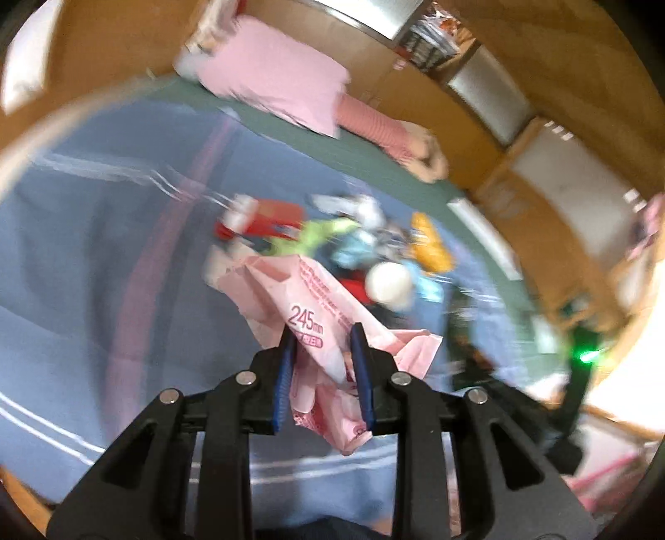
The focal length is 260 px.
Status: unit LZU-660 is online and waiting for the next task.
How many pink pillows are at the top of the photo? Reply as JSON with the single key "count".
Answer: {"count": 1}
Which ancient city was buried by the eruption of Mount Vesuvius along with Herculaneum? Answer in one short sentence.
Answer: The city of Pompeii was buried by the eruption in AD 79.
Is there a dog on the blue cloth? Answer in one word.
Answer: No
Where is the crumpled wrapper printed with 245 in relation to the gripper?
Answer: It is held between the two jaws of the gripper.
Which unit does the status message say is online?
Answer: Unit LZU-660
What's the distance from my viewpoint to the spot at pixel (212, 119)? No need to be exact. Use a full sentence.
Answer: Along the camera's viewing axis, the spot at pixel (212, 119) is 0.43 meters out.
